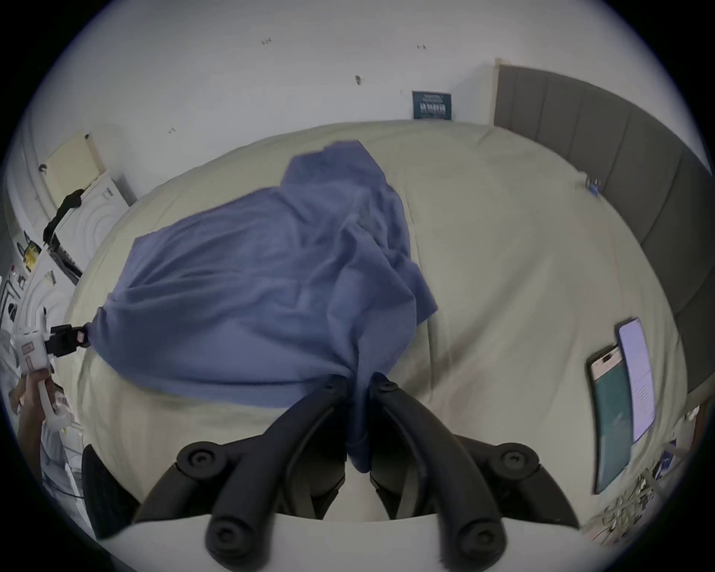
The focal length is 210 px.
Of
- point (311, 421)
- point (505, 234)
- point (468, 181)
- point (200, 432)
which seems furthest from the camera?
point (468, 181)

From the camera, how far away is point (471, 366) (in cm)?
14.6

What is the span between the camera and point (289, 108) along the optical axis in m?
0.668

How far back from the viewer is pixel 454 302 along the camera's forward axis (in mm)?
177

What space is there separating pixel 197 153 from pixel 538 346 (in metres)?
1.398

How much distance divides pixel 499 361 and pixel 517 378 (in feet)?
0.078

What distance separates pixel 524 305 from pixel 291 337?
220 millimetres

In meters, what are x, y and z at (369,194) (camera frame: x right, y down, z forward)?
(0.015, -0.118, 0.256)

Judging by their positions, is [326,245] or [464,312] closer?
[464,312]

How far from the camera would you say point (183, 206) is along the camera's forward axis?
0.404 m

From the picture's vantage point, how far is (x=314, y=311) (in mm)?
180

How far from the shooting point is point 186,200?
428 mm

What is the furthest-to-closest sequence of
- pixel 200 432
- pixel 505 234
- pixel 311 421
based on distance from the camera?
pixel 505 234, pixel 200 432, pixel 311 421

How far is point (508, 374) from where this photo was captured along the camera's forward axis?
136mm

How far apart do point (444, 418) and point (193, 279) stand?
309 mm

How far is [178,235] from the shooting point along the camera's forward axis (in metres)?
0.294

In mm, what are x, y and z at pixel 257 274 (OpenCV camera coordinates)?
(-108, -13, 213)

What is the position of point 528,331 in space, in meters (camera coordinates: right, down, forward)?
(0.157, 0.042, 0.150)

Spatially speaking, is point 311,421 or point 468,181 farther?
point 468,181

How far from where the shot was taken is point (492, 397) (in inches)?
5.09

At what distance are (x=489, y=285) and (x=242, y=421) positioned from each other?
0.846ft

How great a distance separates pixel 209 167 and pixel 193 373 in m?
0.820

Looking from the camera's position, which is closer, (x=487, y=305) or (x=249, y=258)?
(x=487, y=305)
